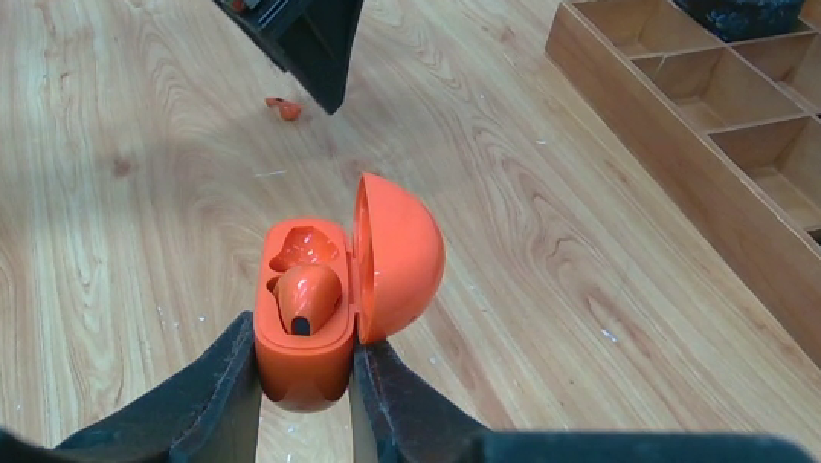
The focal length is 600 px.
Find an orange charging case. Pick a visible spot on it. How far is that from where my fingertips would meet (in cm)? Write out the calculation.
Where the fingertips would meet: at (306, 329), depth ≈ 14.9 cm
Orange charging case: at (389, 269), depth ≈ 11.0 cm
Forward = object depth - fingertip depth = 11.0 - 14.9 = -3.9 cm
Right of the fingertips ≈ 1.7 cm
Down from the fingertips ≈ -1.6 cm
Straight-line distance = sqrt(forward^2 + right^2 + down^2) = sqrt((-3.9)^2 + 1.7^2 + (-1.6)^2) = 4.5 cm
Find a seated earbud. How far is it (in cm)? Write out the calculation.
Location: (309, 289)
Edge pixels: (301, 266), (319, 329)
Apparent size = sqrt((319 - 301)^2 + (329 - 266)^2) = 66 px
Physical size ≈ 1.4 cm
Depth = focal length * physical size / apparent size = 600 * 1.4 / 66 = 12.7 cm
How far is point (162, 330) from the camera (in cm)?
33.3
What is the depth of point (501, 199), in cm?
40.2
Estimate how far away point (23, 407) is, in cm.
30.3
